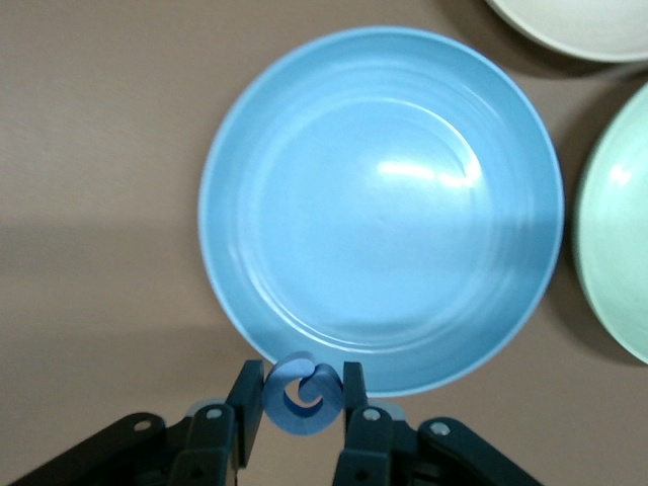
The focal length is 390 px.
[INFO] proximity winner point (557, 437) vs the round blue letter @ (302, 393): round blue letter @ (302, 393)
[INFO] range to point (37, 401) (m): 0.232
[INFO] straight-line distance the round blue letter @ (302, 393) to point (141, 307) (m): 0.128
[INFO] point (252, 272) camera range (m): 0.221
[INFO] depth reading for point (141, 307) (m): 0.230
